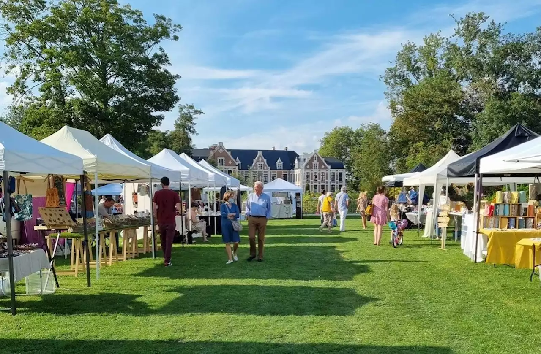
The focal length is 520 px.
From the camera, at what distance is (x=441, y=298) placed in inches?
263

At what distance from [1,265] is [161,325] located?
2.09 m

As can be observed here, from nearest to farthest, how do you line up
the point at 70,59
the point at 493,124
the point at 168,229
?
the point at 168,229 → the point at 70,59 → the point at 493,124

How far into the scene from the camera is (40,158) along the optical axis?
6.36 m

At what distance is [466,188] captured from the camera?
29062mm

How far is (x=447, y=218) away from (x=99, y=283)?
802 cm

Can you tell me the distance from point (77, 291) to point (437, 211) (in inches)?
421

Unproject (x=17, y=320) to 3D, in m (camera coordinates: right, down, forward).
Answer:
(-2.83, 1.60, 5.77)

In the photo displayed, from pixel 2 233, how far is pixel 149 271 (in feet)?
9.99

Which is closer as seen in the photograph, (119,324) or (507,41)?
(119,324)

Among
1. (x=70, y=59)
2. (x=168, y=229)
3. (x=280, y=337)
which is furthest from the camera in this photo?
(x=70, y=59)

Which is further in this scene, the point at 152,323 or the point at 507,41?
the point at 507,41

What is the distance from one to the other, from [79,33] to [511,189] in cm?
2336

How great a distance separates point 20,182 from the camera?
11.2 metres

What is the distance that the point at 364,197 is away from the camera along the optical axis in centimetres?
2030

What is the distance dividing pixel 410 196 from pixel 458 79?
27135 millimetres

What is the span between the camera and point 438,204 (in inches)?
585

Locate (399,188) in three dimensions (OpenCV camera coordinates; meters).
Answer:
(8.26, 0.76, 32.94)

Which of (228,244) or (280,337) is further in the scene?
(228,244)

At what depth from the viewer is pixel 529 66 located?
39250 mm

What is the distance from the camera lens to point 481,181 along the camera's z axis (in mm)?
9992

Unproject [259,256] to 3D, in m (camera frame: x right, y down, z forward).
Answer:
(-0.22, 1.58, 10.27)

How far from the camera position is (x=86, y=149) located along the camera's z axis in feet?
29.8
